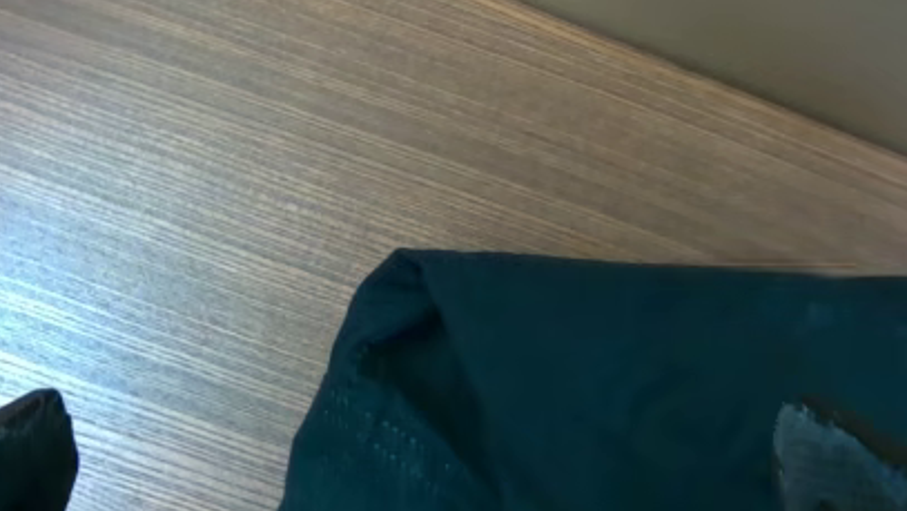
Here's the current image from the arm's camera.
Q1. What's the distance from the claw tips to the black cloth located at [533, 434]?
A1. roughly 14.0cm

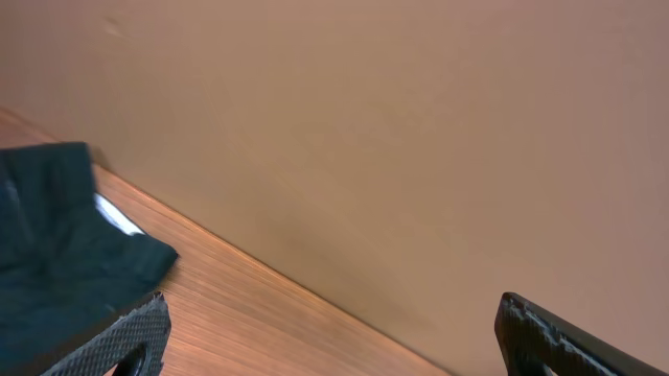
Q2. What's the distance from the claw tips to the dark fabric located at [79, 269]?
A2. roughly 44.0cm

